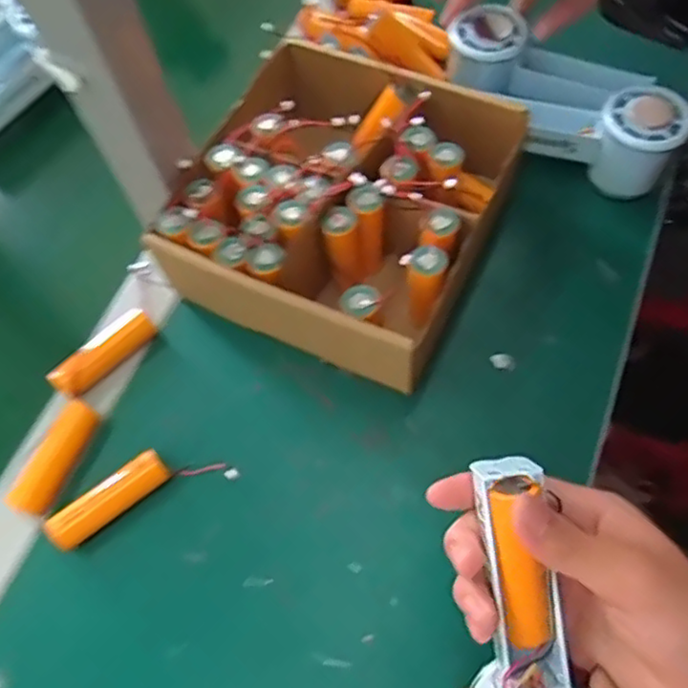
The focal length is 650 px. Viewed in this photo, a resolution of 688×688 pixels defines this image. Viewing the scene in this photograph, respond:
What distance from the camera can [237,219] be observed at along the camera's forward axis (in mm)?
407

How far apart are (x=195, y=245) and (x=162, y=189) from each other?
0.05 meters

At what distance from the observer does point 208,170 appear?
0.42 m

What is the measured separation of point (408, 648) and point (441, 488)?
0.381 feet

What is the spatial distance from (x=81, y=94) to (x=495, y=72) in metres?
0.30

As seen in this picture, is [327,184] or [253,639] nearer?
[253,639]

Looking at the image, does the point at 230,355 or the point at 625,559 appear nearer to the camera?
the point at 625,559

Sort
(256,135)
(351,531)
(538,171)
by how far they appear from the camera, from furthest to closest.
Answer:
(538,171)
(256,135)
(351,531)

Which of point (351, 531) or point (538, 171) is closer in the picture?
point (351, 531)

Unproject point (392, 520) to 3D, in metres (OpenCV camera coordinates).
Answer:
(0.029, 0.105, 0.388)

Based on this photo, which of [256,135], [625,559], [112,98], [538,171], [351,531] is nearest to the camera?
[625,559]

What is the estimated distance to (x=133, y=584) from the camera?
0.38m

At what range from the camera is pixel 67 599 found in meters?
0.37

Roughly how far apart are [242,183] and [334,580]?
0.25 metres

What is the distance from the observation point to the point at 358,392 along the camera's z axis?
0.42 metres

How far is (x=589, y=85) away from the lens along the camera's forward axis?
1.550 ft

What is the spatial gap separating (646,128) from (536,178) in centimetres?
7.7

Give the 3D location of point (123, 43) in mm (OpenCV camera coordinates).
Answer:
(-113, -154, 335)

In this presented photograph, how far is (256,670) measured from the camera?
0.36 meters

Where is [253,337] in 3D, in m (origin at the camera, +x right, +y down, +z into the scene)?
(-0.061, -0.004, 0.443)

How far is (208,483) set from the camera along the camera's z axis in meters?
0.40

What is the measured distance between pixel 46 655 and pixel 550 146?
460 mm

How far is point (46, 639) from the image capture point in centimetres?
36.6
